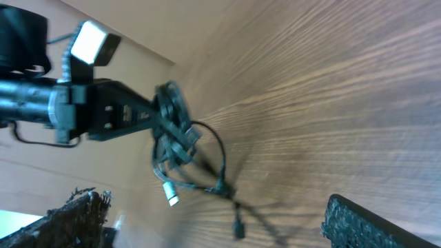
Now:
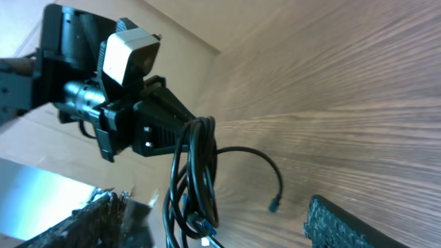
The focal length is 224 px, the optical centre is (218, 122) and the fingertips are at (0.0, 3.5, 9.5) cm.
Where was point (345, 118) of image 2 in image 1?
[280, 95]
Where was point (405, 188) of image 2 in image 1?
[328, 139]
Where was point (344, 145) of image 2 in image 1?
[281, 118]
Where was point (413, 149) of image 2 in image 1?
[330, 106]
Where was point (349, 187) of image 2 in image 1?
[288, 152]
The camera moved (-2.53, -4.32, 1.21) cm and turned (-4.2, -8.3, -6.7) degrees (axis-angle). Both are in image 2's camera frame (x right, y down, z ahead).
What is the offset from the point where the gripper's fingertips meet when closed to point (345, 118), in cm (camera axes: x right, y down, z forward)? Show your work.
In image 1: (280, 95)
Lens distortion: small
Without the rotation = (280, 95) rotated by (4.2, 8.3, 6.7) degrees = (321, 86)
Disparity in y = 86 - 118 = -32 px
Pixels from centre = 86 - 122 = -36 px
Depth = (focal length * move down - pixels from centre * move ahead) / disparity = (224 * (-4.32) - (-36) * 1.21) / (-32) = (-967.68 - (-43.56)) / (-32) = -924.12 / (-32) = 28.9 cm
Right of the camera = (x - centre x) * depth / focal length = (345 - 218) * 28.9 / 224 = 16.4 cm
Down from the camera = (y - centre y) * depth / focal length = (118 - 122) * 28.9 / 224 = -0.5 cm
Offset = (right, down, depth) - fingertips = (16.4, -0.5, 28.9) - (0.0, 3.5, 9.5) = (16.4, -4.0, 19.4) cm
Between the fingers? no
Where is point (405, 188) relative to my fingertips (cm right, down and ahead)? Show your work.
In image 1: (328, 139)
Lens distortion: small
Without the rotation = (328, 139) rotated by (4.2, 8.3, 6.7) degrees = (369, 139)
Disparity in y = 139 - 188 = -49 px
Pixels from centre = 139 - 122 = 17 px
Depth = (focal length * move down - pixels from centre * move ahead) / disparity = (224 * (-4.32) - 17 * 1.21) / (-49) = (-967.68 - 20.57) / (-49) = -988.25 / (-49) = 20.2 cm
Right of the camera ≈ 17.1 cm
Down from the camera ≈ 6.0 cm
Offset = (right, down, depth) - fingertips = (17.1, 6.0, 20.2) - (0.0, 3.5, 9.5) = (17.1, 2.5, 10.7) cm
Between the fingers? no
